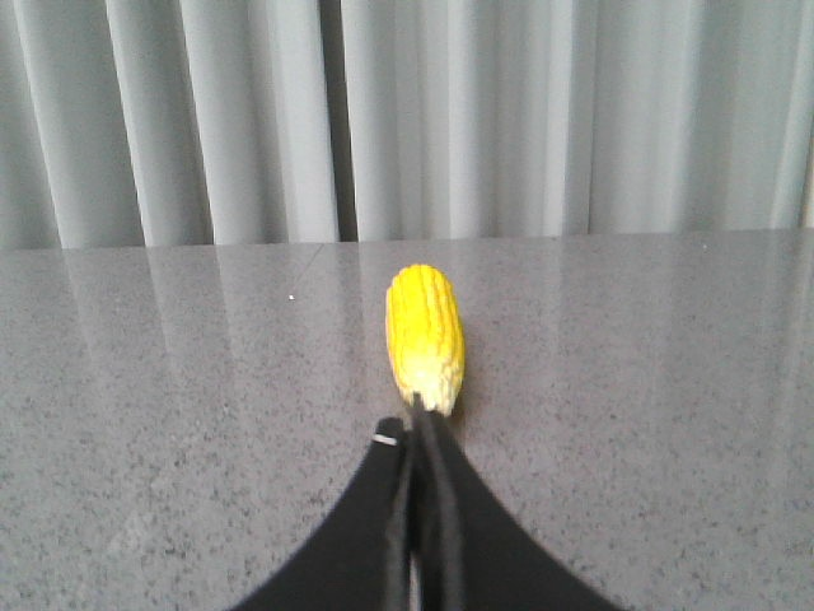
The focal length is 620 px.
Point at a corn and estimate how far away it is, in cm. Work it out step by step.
Location: (425, 335)
Endpoints: (387, 340), (464, 340)
Span in pixels = 464 - 387 = 77 px
Real span ≈ 4.7 cm
Depth = focal length · real span / span in pixels = 620 · 4.7 / 77 = 37.8 cm
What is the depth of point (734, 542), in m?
0.25
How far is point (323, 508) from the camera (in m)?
0.28
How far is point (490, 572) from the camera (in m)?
0.07
